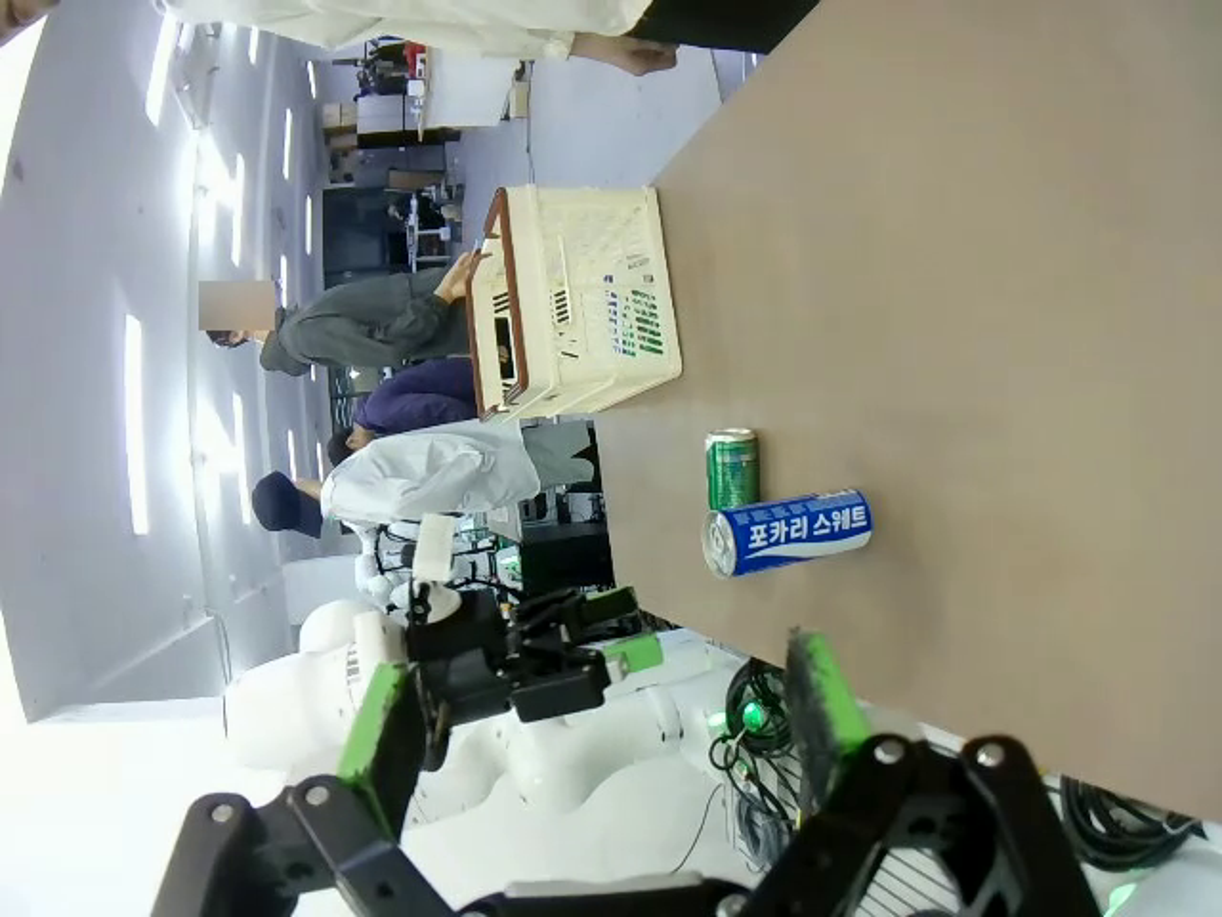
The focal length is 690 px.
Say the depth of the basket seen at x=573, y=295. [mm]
Approx. 792 mm.
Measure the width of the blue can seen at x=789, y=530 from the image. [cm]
Approx. 4.8 cm.
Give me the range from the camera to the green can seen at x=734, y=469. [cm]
Approx. 66.9 cm.
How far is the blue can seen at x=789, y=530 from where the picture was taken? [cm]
Approx. 50.4 cm.
